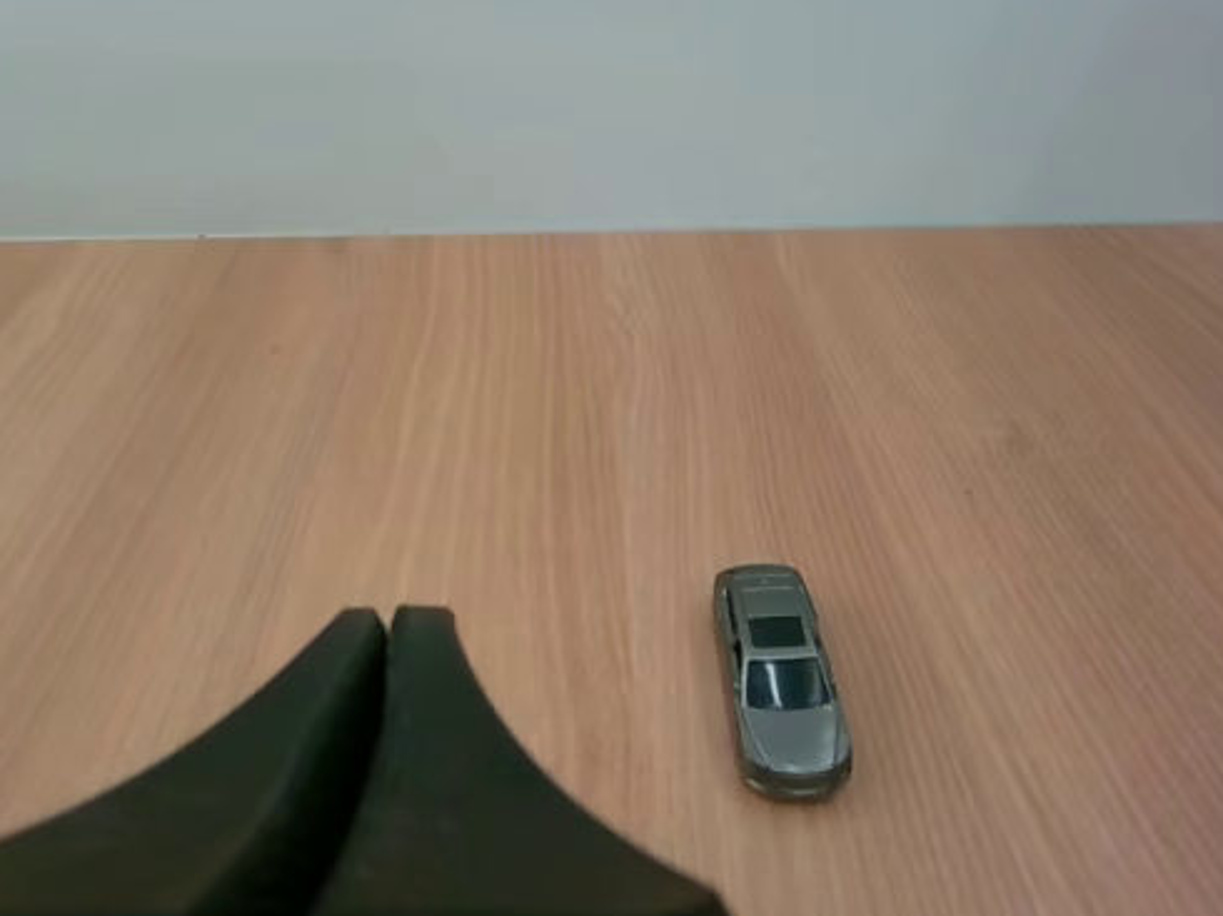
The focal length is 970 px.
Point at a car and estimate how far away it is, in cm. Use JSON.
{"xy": [797, 755], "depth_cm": 23.0}
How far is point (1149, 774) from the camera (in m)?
0.236
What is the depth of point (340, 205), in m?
0.484
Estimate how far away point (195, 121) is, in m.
0.460
